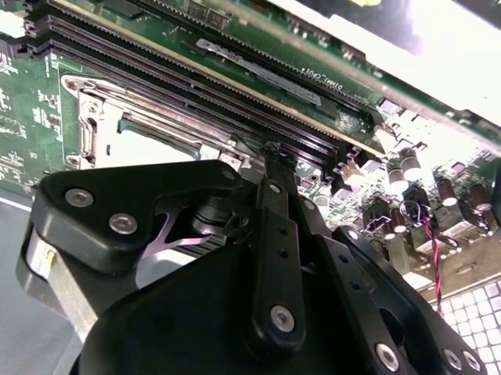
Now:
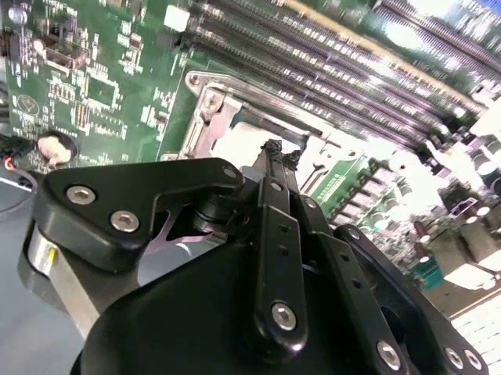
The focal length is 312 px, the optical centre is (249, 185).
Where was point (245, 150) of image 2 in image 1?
[138, 157]
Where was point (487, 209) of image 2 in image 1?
[403, 228]
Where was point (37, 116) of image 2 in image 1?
out of view
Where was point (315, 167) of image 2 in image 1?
hidden
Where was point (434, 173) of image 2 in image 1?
[331, 193]
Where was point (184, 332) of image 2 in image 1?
on the gripper
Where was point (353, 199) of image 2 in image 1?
hidden
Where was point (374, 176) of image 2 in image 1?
hidden
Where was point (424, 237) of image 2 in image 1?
hidden
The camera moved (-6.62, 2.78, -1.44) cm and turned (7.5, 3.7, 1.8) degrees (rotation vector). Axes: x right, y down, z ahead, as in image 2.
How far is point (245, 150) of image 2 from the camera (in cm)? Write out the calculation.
Match in image 1: (138, 157)
Lens distortion: small
With the camera's turn undone = (138, 157) rotated by (-7.5, -3.7, -1.8) degrees = (115, 202)
Parallax in x = 115 − 245 = -130 px
Pixels from centre = 115 − 249 = -134 px
Depth = (focal length × move right − pixels from centre × move ahead) / parallax = (312 × (-6.62) − (-134) × (-1.44)) / (-130) = (-2065.44 − 192.96) / (-130) = -2258.4 / (-130) = 17.4 cm
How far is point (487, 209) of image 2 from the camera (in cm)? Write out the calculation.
Match in image 1: (403, 228)
Lens distortion: small
With the camera's turn undone = (403, 228) rotated by (-7.5, -3.7, -1.8) degrees = (384, 264)
Parallax in x = 384 − 487 = -103 px
Pixels from centre = 384 − 249 = 135 px
Depth = (focal length × move right − pixels from centre × move ahead) / parallax = (312 × (-6.62) − 135 × (-1.44)) / (-103) = (-2065.44 − (-194.4)) / (-103) = -1871.04 / (-103) = 18.2 cm
